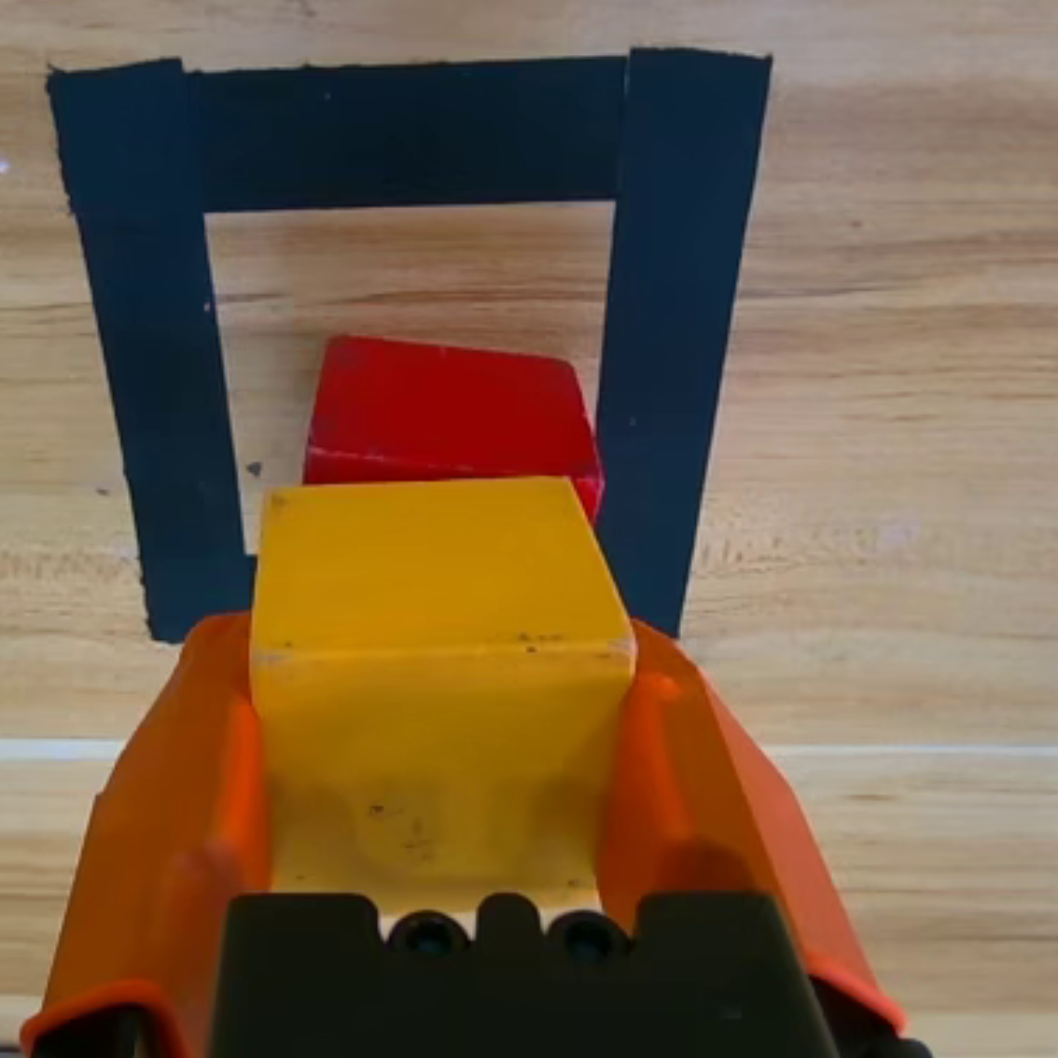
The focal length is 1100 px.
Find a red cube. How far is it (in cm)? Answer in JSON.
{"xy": [404, 410], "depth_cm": 15.7}
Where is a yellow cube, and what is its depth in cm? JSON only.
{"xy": [443, 633], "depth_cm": 11.9}
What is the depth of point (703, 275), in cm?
17.0
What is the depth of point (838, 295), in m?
0.171
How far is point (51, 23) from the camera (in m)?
0.153
